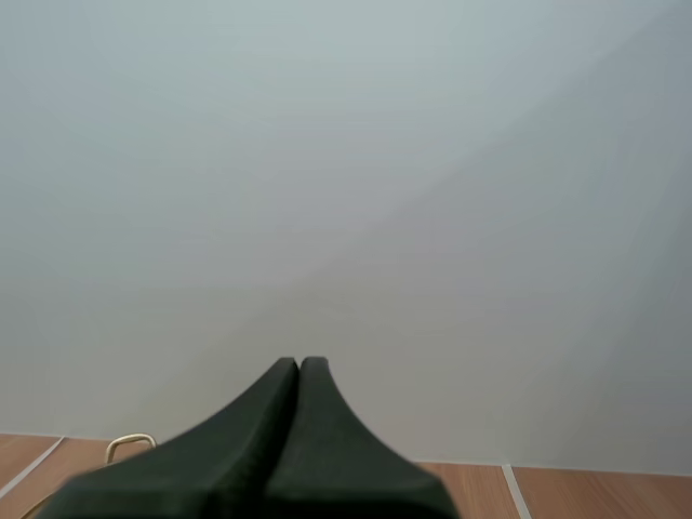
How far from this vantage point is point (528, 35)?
0.435 m

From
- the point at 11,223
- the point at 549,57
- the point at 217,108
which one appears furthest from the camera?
the point at 11,223

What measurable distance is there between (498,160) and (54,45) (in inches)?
20.67

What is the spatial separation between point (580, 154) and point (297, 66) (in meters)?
0.325

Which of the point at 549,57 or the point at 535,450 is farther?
the point at 535,450

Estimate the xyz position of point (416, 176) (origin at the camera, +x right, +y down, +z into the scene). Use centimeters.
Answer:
(7.7, -9.8, 48.1)

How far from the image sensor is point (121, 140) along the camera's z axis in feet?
1.648

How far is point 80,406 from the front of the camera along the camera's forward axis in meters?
0.621

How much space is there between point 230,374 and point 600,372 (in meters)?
0.482

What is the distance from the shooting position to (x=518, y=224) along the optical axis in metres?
0.485

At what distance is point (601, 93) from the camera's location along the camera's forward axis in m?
0.442

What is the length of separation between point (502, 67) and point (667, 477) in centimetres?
55.6

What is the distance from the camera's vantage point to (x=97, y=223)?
0.536m

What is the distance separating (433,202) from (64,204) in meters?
0.463

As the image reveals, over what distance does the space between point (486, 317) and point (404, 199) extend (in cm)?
17.8

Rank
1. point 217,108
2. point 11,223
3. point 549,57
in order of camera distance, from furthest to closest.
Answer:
1. point 11,223
2. point 217,108
3. point 549,57

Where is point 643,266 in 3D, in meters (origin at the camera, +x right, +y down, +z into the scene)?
(0.342, 0.004, 0.483)

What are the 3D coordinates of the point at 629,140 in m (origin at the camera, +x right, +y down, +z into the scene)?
(0.303, -0.133, 0.451)

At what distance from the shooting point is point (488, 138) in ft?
1.521

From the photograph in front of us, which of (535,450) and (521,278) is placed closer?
(521,278)

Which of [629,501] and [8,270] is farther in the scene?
[8,270]

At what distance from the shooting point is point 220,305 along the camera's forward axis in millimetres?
551

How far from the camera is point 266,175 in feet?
1.631
